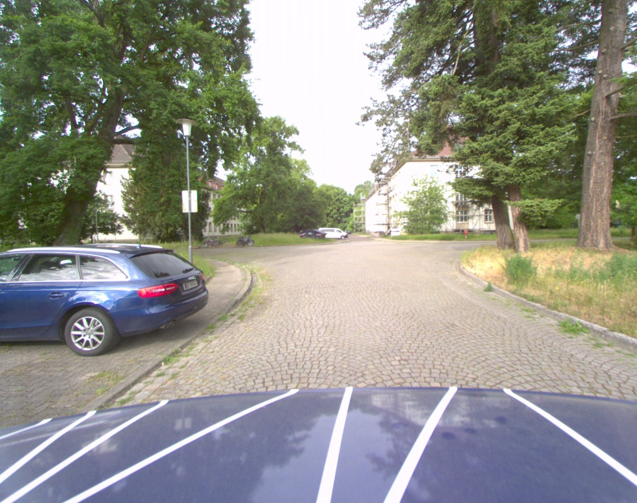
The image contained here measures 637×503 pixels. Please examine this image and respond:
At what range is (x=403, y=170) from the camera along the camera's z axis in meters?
47.5

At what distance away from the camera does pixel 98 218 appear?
37.5 m

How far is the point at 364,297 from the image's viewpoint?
300 inches

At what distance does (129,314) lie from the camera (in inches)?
174

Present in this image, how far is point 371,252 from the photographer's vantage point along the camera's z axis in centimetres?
2068

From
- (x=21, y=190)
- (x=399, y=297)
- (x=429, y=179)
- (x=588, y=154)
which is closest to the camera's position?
(x=399, y=297)

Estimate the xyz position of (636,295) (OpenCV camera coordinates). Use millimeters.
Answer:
(5931, 830, 5189)

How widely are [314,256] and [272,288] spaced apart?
33.7 feet

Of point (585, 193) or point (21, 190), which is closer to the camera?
point (585, 193)

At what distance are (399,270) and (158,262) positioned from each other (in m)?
8.72

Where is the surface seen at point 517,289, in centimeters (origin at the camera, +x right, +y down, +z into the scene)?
(454, 87, 659)

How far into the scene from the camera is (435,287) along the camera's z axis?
8.45m

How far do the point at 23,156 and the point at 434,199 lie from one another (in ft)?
122

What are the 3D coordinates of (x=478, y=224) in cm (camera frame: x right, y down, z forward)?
(2477, -409, 4470)

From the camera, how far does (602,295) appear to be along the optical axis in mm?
5122

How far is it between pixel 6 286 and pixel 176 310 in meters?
2.12

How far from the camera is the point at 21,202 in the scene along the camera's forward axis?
16736 mm

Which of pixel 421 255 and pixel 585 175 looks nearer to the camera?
pixel 585 175

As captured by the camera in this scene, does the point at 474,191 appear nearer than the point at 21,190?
Yes

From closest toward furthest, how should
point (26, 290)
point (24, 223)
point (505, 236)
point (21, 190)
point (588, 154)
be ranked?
point (26, 290), point (588, 154), point (505, 236), point (21, 190), point (24, 223)

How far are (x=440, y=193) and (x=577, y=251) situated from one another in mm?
31831

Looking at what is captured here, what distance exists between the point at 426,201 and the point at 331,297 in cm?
4145

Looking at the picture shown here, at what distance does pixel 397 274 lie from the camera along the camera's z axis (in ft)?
35.8
